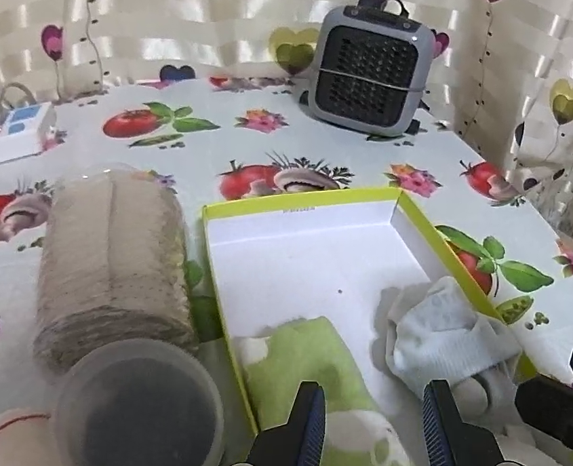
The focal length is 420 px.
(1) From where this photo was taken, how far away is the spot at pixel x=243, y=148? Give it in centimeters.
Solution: 39.8 cm
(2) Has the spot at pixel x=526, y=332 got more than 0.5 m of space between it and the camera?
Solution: no
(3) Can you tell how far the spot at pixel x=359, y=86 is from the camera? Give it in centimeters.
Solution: 41.0 cm
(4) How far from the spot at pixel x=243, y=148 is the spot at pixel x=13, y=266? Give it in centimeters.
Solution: 23.3 cm
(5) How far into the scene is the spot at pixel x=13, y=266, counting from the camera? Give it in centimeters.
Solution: 25.9 cm
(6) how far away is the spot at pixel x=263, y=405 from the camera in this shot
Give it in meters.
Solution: 0.170 m
